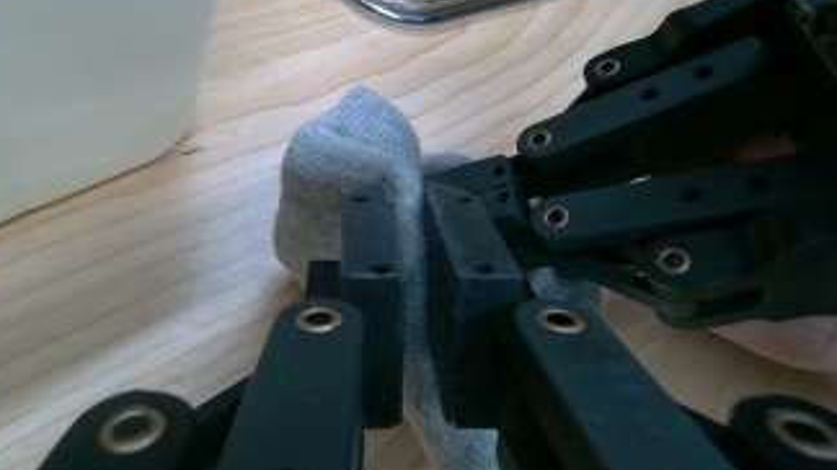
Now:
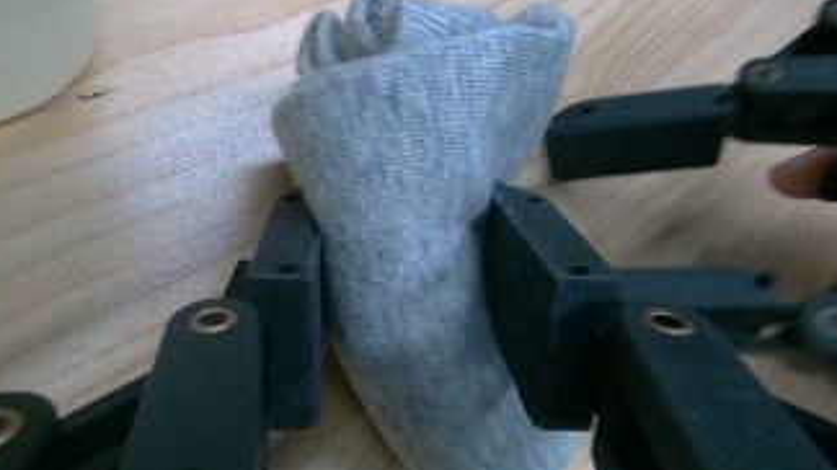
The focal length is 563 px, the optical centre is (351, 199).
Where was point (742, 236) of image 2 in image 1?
hidden
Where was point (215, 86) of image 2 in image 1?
[276, 143]
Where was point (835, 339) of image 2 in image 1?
moved
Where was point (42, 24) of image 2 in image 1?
[168, 101]
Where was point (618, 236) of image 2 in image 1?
hidden
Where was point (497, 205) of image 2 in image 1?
moved
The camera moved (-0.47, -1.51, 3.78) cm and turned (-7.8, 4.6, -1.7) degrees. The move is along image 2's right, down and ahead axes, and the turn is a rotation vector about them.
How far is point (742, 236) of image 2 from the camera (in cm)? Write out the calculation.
Same point in image 1: hidden, so can't triangulate
Depth ≈ 17.4 cm
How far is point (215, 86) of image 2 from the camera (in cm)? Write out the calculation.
Same point in image 1: (276, 143)
Lens distortion: small
Corrected for the turn = (276, 143) rotated by (7.8, -4.6, 1.7) degrees = (230, 60)
Disparity in y = 60 - 86 = -26 px
Pixels from centre = 60 - 199 = -139 px
Depth = (focal length · move down - pixels from centre · move ahead) / disparity = (563 · (-1.51) - (-139) · 3.78) / (-26) = (-850.13 - (-525.42)) / (-26) = -324.71 / (-26) = 12.5 cm
